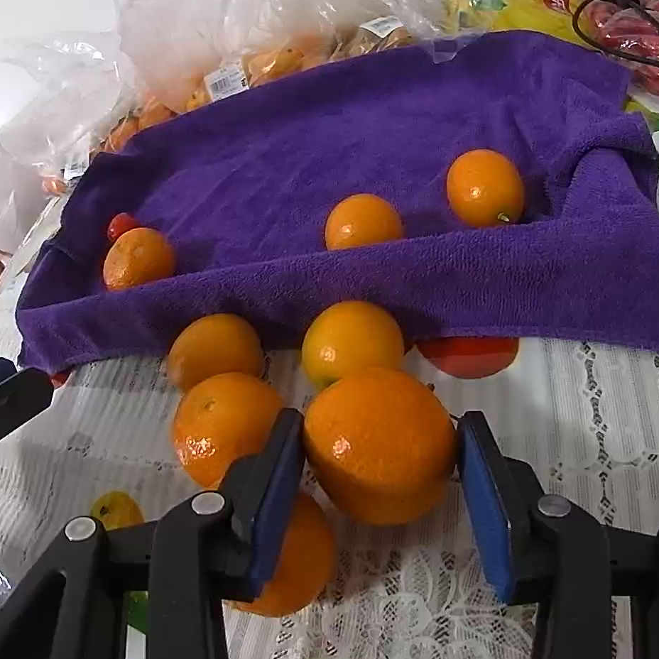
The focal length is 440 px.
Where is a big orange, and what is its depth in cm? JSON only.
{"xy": [378, 432], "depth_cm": 10.2}
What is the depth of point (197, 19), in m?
0.284
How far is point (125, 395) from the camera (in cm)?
18.8
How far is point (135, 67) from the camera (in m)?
0.279
